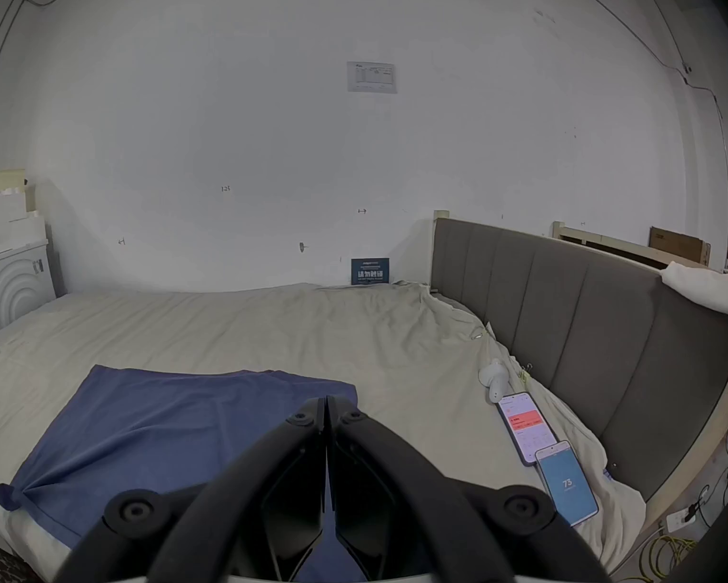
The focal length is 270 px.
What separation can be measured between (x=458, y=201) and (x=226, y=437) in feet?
4.177

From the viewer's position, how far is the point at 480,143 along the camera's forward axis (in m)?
1.135

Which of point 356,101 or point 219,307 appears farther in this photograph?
point 356,101

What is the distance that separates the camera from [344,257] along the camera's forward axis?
121.3 centimetres

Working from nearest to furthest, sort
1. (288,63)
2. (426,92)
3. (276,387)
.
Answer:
(276,387)
(288,63)
(426,92)

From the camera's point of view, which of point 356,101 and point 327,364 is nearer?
point 327,364

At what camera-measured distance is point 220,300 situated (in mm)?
979

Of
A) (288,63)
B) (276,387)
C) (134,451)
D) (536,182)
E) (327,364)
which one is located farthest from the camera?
(536,182)

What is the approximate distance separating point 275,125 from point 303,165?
22.9 centimetres

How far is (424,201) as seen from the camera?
1.189 meters

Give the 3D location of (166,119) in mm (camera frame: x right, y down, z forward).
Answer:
(-906, -814, 863)

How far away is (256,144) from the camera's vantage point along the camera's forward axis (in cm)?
99.6

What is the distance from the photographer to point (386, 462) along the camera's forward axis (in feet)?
0.210

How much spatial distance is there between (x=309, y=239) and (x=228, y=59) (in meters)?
0.976

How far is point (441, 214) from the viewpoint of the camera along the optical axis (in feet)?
3.728

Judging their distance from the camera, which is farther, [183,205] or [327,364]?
[183,205]

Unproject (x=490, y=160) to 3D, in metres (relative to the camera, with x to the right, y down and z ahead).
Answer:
(0.651, -0.638, 1.168)

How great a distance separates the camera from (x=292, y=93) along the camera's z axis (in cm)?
94.7

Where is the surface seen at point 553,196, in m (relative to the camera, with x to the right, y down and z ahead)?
(1.112, -0.529, 1.272)

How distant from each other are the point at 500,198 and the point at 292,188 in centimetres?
102.8

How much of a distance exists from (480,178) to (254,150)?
1.069 m

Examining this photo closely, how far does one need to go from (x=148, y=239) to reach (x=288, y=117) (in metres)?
0.902

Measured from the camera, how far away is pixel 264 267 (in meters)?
1.169
